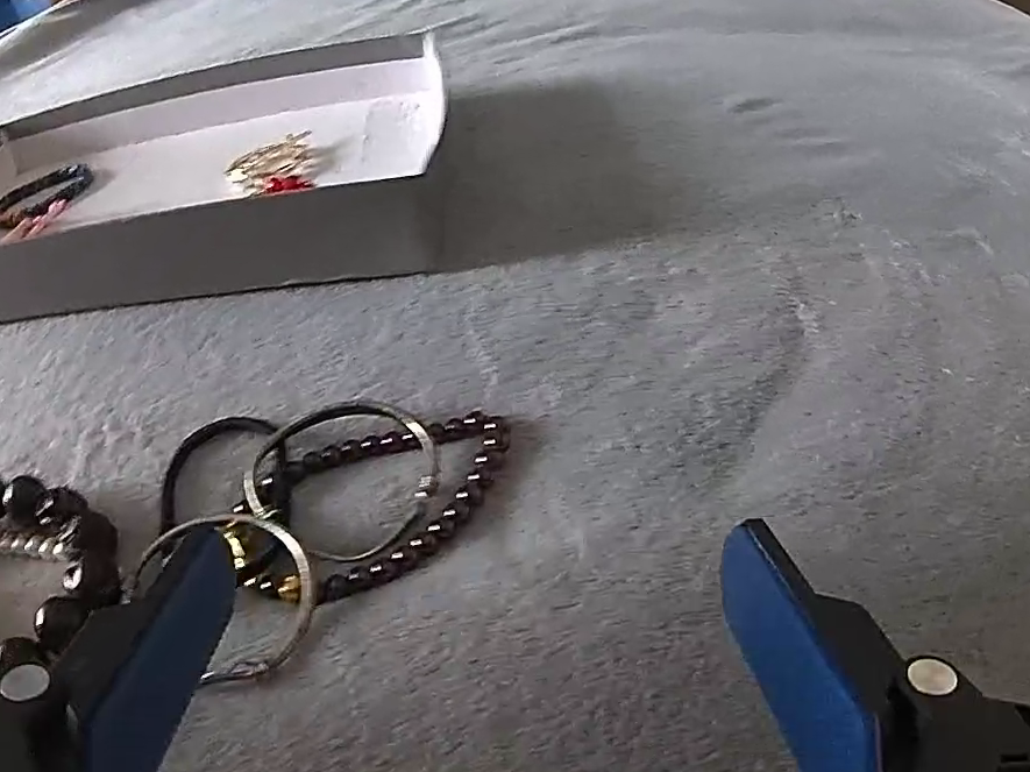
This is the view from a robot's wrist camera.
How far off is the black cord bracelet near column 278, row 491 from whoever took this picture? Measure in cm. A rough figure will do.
Estimated at 18 centimeters.
